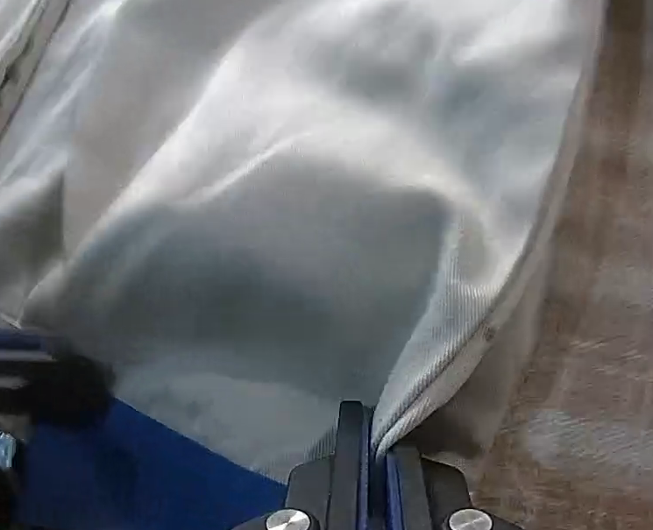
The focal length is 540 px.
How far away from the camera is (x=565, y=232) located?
0.385 feet

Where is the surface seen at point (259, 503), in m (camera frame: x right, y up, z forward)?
(-0.017, -0.058, 0.121)

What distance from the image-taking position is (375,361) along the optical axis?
0.122 meters

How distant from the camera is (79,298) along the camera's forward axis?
0.528ft

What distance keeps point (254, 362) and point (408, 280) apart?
0.047m

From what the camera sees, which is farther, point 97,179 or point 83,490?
point 97,179

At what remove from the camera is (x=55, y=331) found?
166 mm

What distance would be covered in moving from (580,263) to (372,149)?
0.183 ft

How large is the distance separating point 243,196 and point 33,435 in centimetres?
10.3

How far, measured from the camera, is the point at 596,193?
0.118m

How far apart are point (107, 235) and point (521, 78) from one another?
4.86 inches

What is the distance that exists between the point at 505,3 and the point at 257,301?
10.0cm

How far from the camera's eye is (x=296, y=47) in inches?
6.15

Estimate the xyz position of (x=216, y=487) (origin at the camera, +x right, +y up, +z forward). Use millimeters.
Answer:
(-28, -56, 127)

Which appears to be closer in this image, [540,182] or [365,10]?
[540,182]

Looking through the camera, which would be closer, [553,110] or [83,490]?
[553,110]

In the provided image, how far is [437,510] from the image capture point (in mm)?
82

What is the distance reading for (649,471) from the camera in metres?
0.096

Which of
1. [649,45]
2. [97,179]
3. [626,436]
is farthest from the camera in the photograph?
[97,179]

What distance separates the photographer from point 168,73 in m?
0.180

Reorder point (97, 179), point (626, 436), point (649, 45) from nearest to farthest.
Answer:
point (626, 436)
point (649, 45)
point (97, 179)

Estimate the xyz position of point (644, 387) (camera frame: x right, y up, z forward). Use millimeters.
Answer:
(70, -27, 102)

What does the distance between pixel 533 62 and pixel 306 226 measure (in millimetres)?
66
